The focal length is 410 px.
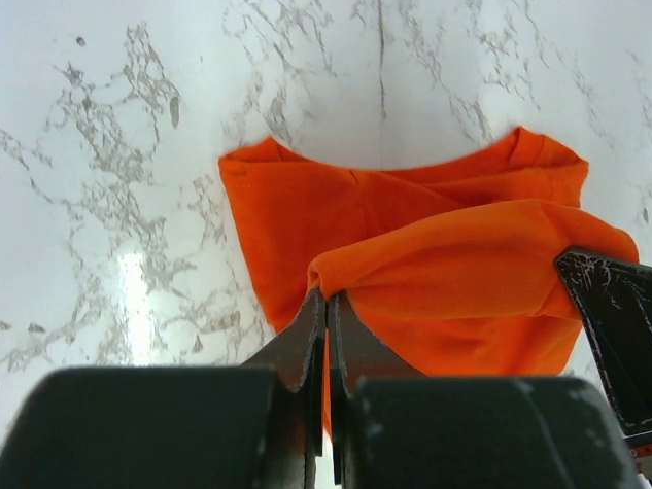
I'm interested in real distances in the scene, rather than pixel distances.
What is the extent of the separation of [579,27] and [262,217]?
28.6 centimetres

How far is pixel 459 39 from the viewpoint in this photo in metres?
0.29

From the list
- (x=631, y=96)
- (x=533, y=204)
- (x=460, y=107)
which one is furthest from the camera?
(x=631, y=96)

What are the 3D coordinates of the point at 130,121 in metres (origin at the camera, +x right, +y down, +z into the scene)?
(-0.117, -0.073, 0.241)

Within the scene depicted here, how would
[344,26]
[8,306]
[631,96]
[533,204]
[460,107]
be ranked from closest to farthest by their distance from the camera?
1. [533,204]
2. [8,306]
3. [344,26]
4. [460,107]
5. [631,96]

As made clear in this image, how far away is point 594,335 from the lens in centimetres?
17.2

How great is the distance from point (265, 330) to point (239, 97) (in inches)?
5.96

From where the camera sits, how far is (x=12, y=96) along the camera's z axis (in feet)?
0.74

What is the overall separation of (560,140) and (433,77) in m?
0.12

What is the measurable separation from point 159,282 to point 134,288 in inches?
0.58

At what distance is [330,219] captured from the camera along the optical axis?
0.26 m

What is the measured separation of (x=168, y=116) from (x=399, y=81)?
0.504ft

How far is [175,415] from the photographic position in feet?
0.10

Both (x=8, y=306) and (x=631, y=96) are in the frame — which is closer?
(x=8, y=306)

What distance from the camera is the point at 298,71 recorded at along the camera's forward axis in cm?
26.2

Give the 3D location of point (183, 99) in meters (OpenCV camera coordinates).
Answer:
(-0.087, -0.089, 0.247)

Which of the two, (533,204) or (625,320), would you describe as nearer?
(625,320)

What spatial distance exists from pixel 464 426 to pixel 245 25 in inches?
10.83

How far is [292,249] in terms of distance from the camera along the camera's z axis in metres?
0.26

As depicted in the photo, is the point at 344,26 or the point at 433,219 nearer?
the point at 433,219

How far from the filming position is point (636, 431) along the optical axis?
0.478 ft

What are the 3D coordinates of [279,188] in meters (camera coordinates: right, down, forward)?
(-0.029, -0.035, 0.253)

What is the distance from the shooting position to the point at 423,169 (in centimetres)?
28.3
